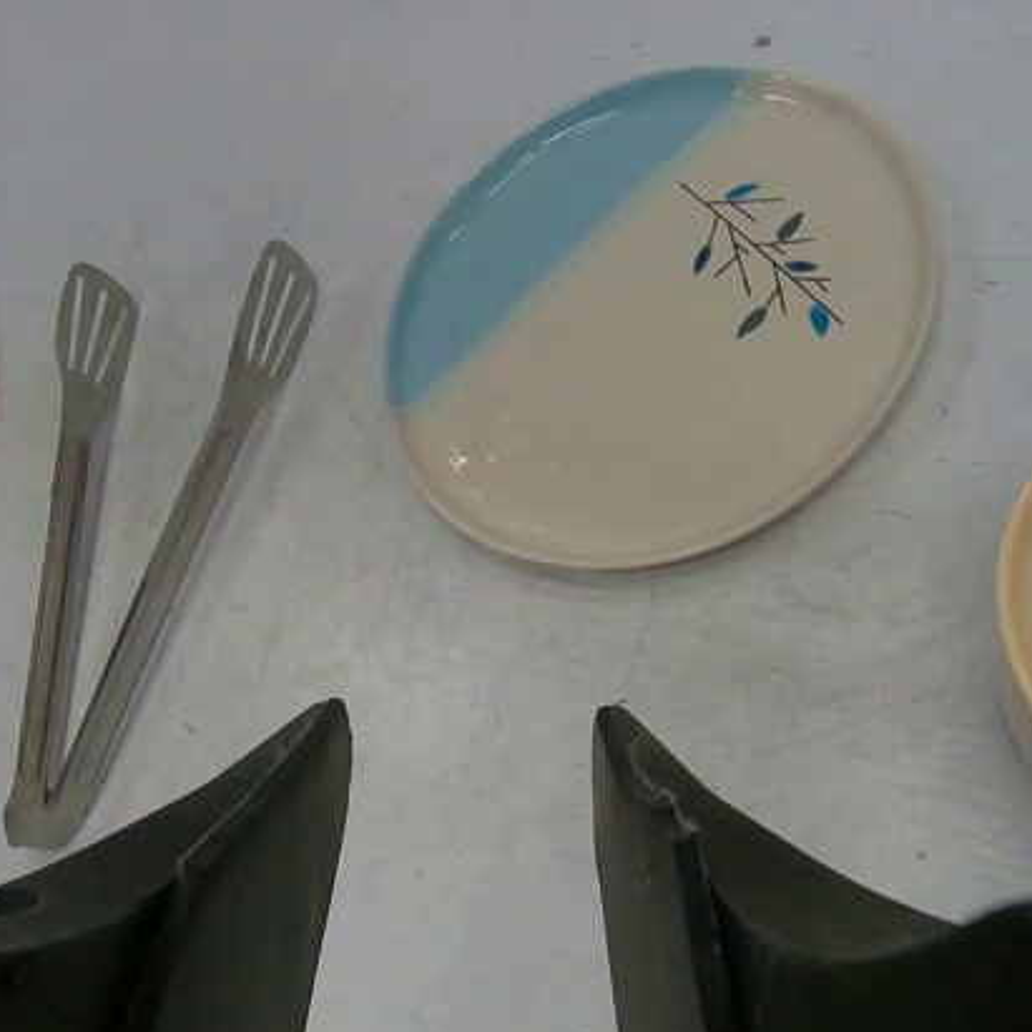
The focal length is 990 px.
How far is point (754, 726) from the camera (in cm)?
30.9
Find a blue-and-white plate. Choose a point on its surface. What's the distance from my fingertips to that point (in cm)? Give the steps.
Where the fingertips would meet: pixel (468, 727), depth ≈ 14.9 cm
Blue-and-white plate: pixel (664, 315), depth ≈ 36.0 cm
Ahead = object depth - fingertip depth = 36.0 - 14.9 = 21.1 cm
Right of the fingertips ≈ 6.3 cm
Down from the fingertips ≈ -12.8 cm
Total distance = √(ahead² + right² + down²) = √(21.1² + 6.3² + (-12.8)²) = 25.5 cm
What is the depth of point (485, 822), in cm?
33.6
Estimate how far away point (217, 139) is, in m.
0.514
